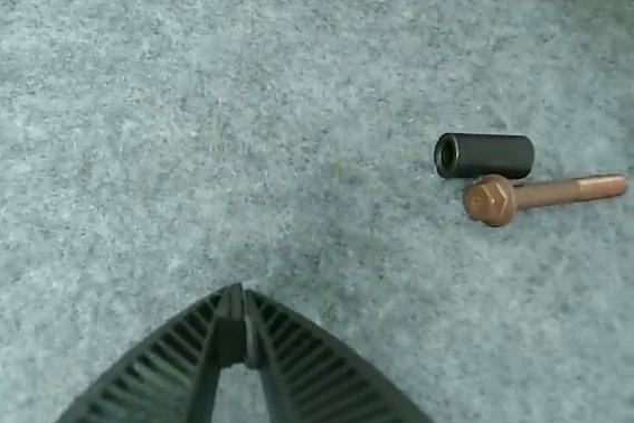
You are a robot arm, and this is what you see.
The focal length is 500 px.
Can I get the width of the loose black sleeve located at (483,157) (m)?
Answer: ~0.016 metres.
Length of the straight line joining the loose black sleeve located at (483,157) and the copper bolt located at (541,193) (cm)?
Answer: ~2.8 centimetres.
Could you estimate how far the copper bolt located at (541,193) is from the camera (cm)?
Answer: ~19.9 centimetres.
